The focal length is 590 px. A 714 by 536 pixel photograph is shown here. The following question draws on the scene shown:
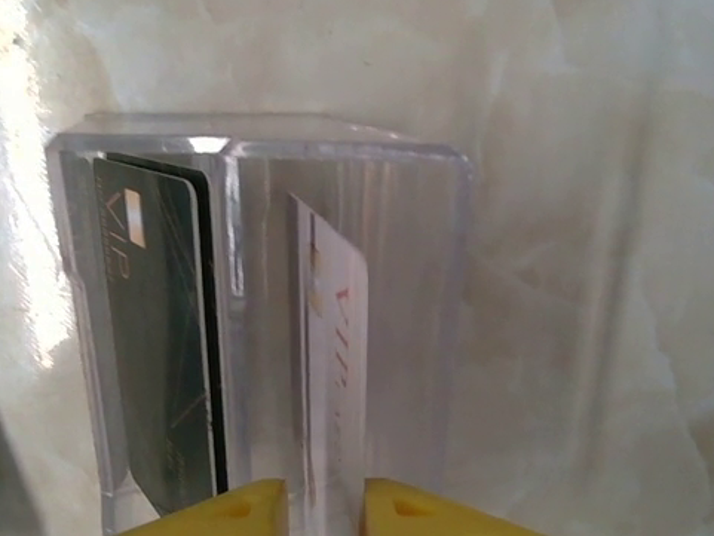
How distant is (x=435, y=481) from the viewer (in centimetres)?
16.2

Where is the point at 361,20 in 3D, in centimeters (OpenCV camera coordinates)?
(0.1, -5.4, 12.9)

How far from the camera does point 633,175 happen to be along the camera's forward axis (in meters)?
0.137

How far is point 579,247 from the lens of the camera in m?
0.142

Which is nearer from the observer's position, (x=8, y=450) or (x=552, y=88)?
(x=552, y=88)

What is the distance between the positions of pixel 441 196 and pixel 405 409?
0.187ft

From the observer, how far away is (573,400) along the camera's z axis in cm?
15.4

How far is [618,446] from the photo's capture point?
0.516 feet

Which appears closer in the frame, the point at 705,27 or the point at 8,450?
the point at 705,27

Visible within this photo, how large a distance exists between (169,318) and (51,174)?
5.9cm

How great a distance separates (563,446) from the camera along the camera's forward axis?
0.517 feet

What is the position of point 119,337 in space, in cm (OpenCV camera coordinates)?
(-5.5, 1.6, 13.1)

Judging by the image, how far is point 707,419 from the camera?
154 millimetres

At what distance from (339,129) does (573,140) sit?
0.053m

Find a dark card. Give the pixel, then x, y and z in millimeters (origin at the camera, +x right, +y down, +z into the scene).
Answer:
(158, 354), at (-41, 18, 118)

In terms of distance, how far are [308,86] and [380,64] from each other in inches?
0.67

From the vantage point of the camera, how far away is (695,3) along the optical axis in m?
0.127

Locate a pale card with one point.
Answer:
(327, 339)
